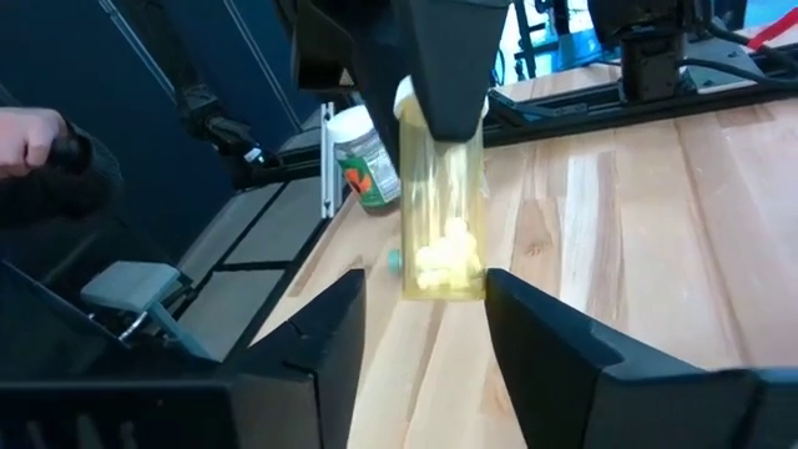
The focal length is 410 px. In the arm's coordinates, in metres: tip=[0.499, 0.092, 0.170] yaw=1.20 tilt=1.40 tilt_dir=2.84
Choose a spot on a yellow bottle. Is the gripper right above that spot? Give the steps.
Yellow bottle: at (442, 166)
Where the gripper would land: (435, 288)
Error right in the image ≈ 0.011 m
Error up in the image ≈ 0.011 m
Image right, in the arm's axes = (cos(yaw), sin(yaw)) = (cos(1.20), sin(1.20)) = (0.362, 0.932)
Image up, in the arm's axes = (-sin(yaw), cos(yaw)) = (-0.932, 0.362)
Move = error right × image right + error up × image up = 0.011 × (0.362, 0.932) + 0.011 × (-0.932, 0.362) = (-0.006, 0.014) m
New position = tip + move = (0.499, 0.092) + (-0.006, 0.014) = (0.493, 0.106) m
Distance to move = √((-0.006)² + 0.014²) = 0.015 m
Lined up (within 0.02 m)? 0.015 < 0.02, so yes
